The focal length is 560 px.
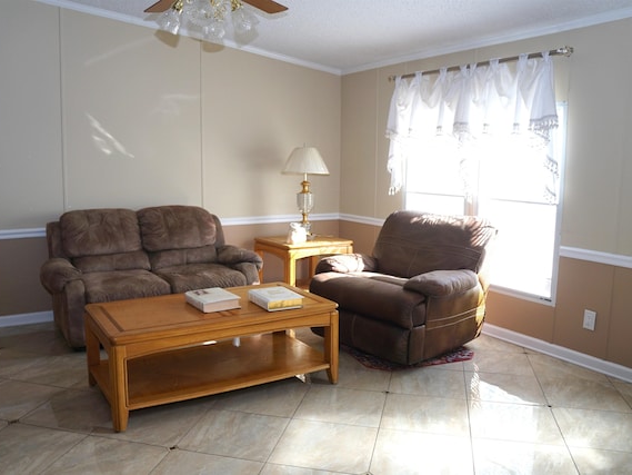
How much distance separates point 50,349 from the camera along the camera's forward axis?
370 centimetres

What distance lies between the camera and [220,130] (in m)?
5.00

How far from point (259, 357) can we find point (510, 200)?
7.29 ft

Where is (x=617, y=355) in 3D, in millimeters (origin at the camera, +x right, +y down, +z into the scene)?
(1873, 733, 3538)

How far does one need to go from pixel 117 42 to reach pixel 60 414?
2896mm

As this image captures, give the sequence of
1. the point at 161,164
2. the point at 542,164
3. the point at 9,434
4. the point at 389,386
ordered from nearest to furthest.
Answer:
1. the point at 9,434
2. the point at 389,386
3. the point at 542,164
4. the point at 161,164

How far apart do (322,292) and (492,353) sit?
1.25m

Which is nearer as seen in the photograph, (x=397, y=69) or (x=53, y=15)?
(x=53, y=15)

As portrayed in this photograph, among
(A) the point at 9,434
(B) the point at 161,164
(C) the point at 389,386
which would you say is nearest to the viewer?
(A) the point at 9,434

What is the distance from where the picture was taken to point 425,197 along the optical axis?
16.1ft

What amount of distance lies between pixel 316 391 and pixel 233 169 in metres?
2.57

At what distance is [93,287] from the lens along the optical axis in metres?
3.61

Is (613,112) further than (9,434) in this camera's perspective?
Yes

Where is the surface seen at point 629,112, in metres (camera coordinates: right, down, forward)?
(1.90, -0.75, 3.45)

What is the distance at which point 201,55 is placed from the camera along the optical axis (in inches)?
189

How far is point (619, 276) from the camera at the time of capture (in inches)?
139

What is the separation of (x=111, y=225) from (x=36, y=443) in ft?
6.47

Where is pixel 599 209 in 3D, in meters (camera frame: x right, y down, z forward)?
(1.81, -0.18, 3.63)

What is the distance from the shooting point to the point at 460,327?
3706 mm

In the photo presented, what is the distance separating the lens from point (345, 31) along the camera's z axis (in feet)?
14.3

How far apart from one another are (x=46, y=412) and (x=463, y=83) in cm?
356

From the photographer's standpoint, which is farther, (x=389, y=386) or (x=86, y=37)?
(x=86, y=37)

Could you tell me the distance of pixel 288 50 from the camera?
509 centimetres
